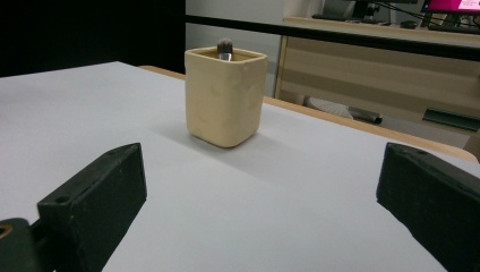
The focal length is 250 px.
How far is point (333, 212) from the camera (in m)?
0.224
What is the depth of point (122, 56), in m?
1.261
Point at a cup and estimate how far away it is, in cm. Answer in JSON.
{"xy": [224, 96], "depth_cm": 27.0}
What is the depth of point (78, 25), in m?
1.024
